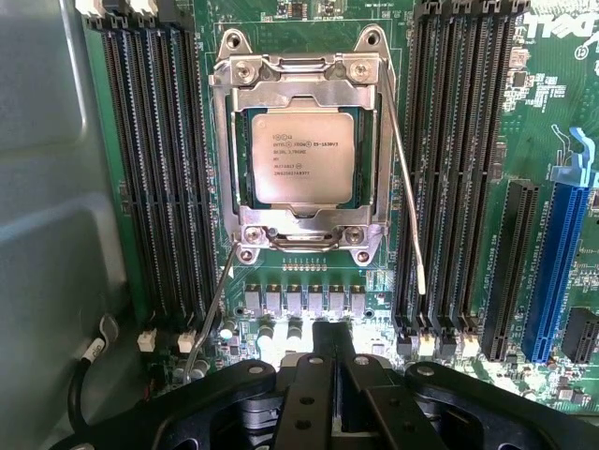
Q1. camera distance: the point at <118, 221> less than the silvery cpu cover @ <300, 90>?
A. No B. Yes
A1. A. No

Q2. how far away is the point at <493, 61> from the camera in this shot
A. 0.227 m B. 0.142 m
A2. B. 0.142 m

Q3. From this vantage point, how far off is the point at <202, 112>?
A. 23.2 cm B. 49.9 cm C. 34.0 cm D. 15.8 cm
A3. D. 15.8 cm

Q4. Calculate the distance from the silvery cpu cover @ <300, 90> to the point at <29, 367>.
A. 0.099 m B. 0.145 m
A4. B. 0.145 m

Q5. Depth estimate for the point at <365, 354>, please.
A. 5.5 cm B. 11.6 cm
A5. B. 11.6 cm

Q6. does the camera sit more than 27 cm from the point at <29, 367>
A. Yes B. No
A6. B. No

